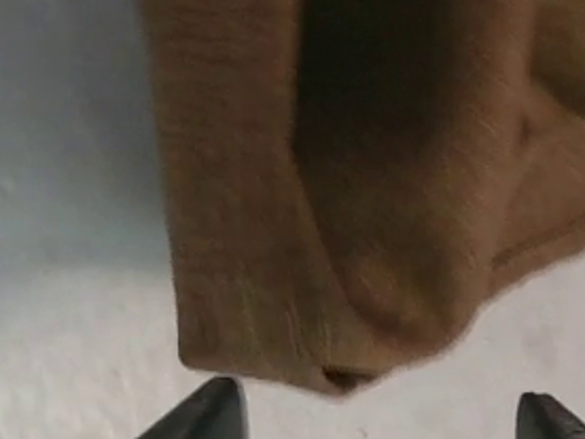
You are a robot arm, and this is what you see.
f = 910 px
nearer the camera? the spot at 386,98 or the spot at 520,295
spot at 386,98
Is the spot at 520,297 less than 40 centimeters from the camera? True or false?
true
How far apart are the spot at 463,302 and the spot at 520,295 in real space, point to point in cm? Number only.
8.5
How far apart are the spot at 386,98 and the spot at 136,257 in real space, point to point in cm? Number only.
5.9
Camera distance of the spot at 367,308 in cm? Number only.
16.2
